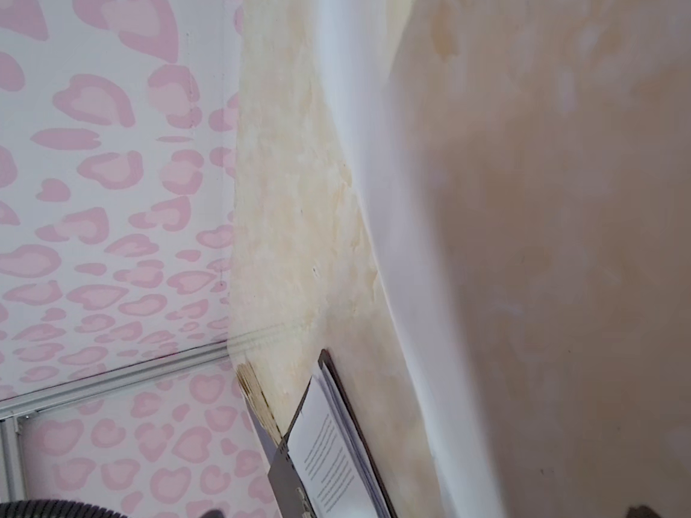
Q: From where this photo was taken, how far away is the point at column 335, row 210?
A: I'd estimate 0.297 meters.
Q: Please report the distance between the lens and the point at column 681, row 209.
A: I'd estimate 0.094 meters.
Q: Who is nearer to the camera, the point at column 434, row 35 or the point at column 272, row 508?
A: The point at column 434, row 35 is in front.
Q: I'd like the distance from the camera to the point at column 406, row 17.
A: Looks like 0.189 meters.
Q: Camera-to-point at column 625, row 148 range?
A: It's about 0.106 meters away.
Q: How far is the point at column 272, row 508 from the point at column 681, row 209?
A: Roughly 0.978 meters.
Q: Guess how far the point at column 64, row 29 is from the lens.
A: The point at column 64, row 29 sits about 0.415 meters away.
